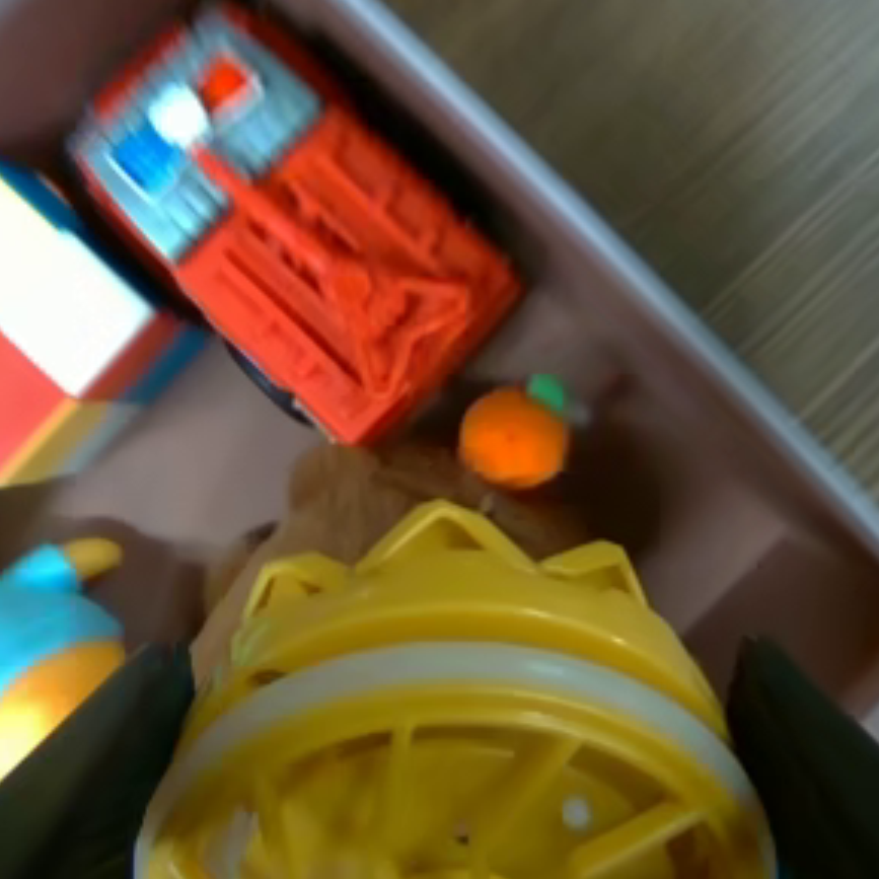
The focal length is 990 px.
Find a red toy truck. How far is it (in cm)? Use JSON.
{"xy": [354, 290], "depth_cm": 18.4}
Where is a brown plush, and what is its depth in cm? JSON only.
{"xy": [360, 488], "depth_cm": 19.9}
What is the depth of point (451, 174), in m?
0.22
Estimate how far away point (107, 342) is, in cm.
20.5
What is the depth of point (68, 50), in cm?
19.8
